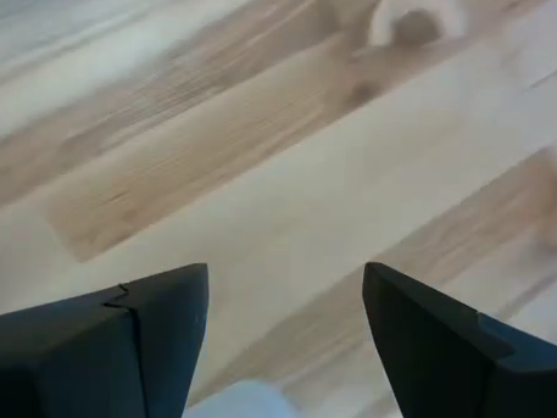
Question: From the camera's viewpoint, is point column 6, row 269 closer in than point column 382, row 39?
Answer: Yes.

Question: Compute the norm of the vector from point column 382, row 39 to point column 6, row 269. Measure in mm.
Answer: Approximately 238 millimeters.

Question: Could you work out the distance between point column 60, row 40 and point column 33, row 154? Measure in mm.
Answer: Roughly 55 millimeters.

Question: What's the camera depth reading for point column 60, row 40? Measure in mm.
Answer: That's 179 millimeters.

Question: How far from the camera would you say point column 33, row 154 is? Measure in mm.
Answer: Approximately 180 millimeters.

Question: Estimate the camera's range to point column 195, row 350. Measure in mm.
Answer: It's roughly 90 millimeters from the lens.

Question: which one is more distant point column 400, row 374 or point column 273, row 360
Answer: That would be point column 273, row 360.

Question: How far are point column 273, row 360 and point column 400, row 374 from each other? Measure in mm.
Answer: About 163 millimeters, straight-line.

